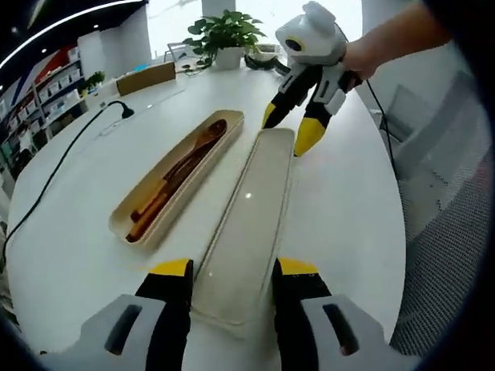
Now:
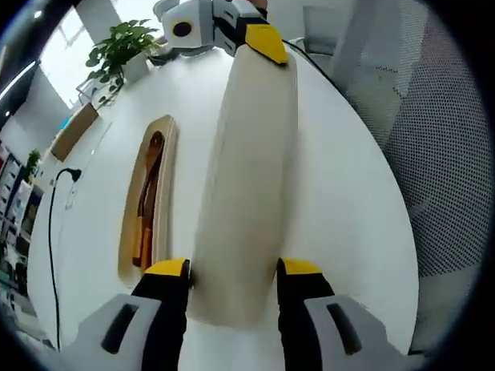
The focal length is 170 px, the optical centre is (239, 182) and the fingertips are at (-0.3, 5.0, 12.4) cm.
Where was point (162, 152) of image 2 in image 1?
[218, 139]
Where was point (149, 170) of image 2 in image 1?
[197, 147]
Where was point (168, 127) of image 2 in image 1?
[235, 122]
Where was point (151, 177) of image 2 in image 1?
[196, 155]
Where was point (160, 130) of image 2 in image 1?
[226, 120]
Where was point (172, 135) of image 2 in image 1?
[235, 130]
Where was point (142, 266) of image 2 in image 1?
[139, 223]
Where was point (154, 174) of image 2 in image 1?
[199, 153]
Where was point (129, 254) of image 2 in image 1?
[132, 206]
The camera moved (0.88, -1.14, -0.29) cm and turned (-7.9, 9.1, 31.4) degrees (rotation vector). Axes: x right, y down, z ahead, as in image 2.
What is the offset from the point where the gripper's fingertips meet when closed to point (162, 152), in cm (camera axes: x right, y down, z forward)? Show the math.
Match in image 1: (218, 139)
Lens distortion: too large to triangulate
Estimated depth ≈ 20.4 cm
Right of the camera ≈ -10.2 cm
Down from the camera ≈ -3.9 cm
From the fingertips = (right, down, depth) - fingertips = (-10.2, -3.9, 20.4) - (-0.3, 5.0, 12.4) = (-9.9, -8.9, 8.0) cm
Would the fingertips close on that exact spot? no
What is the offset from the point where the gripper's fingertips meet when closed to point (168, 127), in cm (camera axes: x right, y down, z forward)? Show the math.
Match in image 1: (235, 122)
Lens distortion: too large to triangulate
Estimated depth ≈ 22.5 cm
Right of the camera ≈ -10.5 cm
Down from the camera ≈ -8.1 cm
From the fingertips = (right, down, depth) - fingertips = (-10.5, -8.1, 22.5) - (-0.3, 5.0, 12.4) = (-10.2, -13.1, 10.1) cm
Would the fingertips close on that exact spot? no
